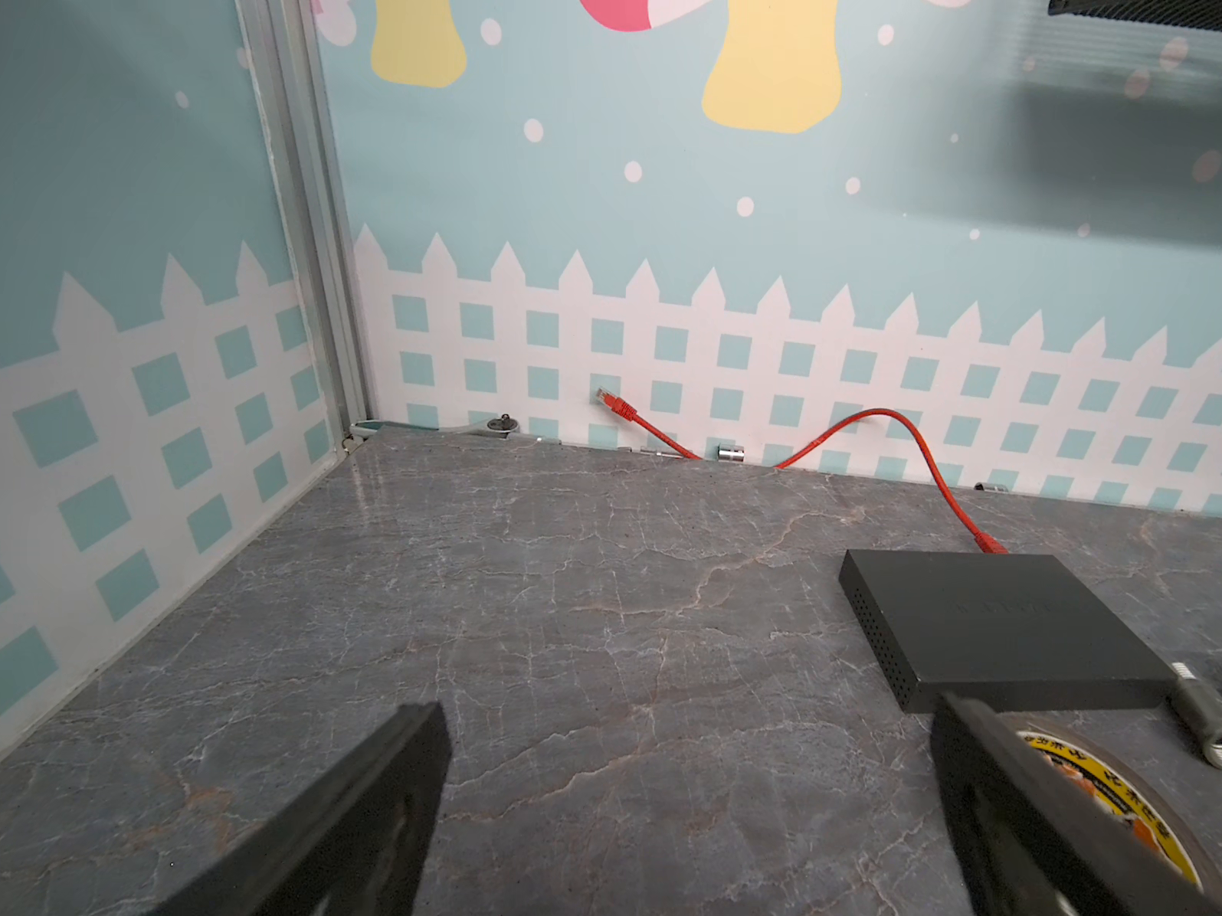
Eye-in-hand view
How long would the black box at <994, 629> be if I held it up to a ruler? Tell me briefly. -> 16.3 centimeters or so.
